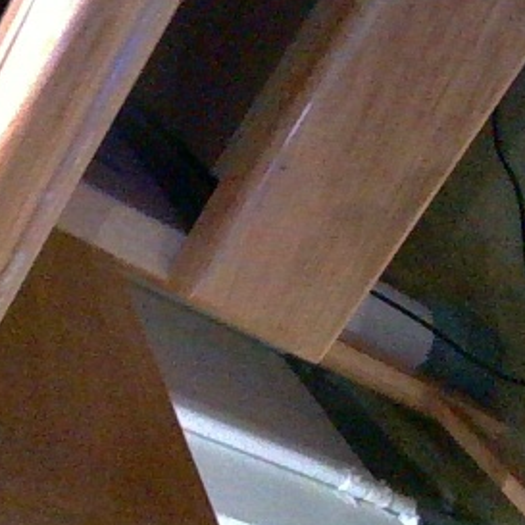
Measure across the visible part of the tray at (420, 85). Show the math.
Physical size ≈ 4.8 cm
Opposite edges: (318, 5), (485, 119)
Size in the image = √((485 − 318)² + (119 − 5)²) = 202 px
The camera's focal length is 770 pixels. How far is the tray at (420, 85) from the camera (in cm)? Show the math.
Depth = focal length × physical size / size in the image = 770 × 4.8 / 202 = 18.3 cm
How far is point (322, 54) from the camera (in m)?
0.170
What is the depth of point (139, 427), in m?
0.348
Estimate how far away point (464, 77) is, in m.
0.177
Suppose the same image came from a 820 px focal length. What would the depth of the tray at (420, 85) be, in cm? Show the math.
Depth = focal length × physical size / size in the image = 820 × 4.8 / 202 = 19.5 cm
